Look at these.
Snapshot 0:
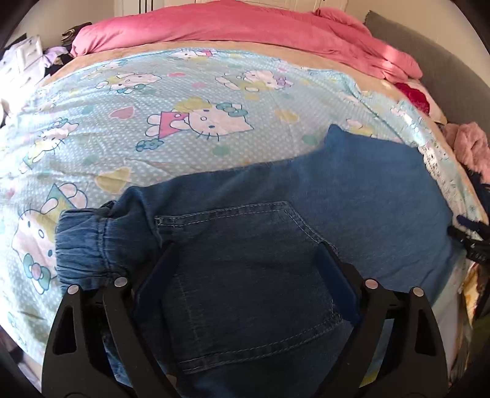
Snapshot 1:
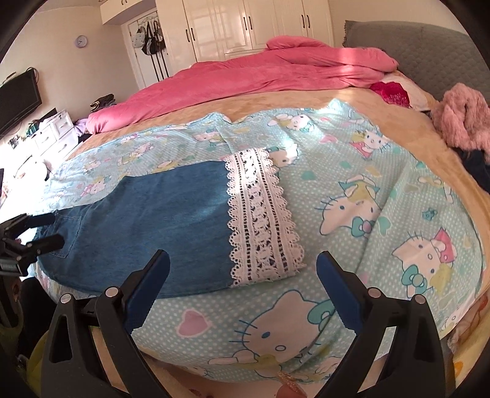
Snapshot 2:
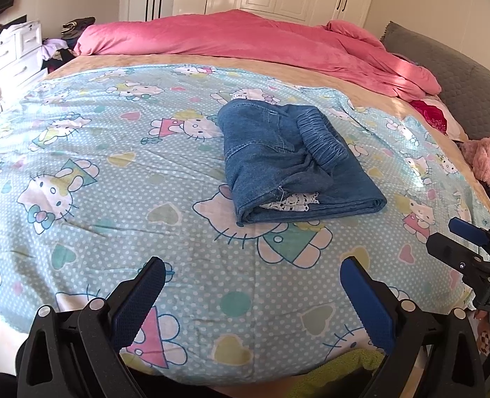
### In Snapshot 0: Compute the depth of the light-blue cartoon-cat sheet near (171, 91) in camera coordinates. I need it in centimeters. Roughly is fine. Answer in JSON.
{"result_cm": 23}

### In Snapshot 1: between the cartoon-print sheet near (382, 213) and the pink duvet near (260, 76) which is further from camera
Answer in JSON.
{"result": "pink duvet"}

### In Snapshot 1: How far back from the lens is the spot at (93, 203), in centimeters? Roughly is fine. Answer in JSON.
{"result_cm": 31}

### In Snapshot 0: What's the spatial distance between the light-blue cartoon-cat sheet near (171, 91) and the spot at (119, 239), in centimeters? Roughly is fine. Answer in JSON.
{"result_cm": 22}

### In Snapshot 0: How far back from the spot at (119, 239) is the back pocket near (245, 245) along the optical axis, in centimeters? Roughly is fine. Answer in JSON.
{"result_cm": 3}

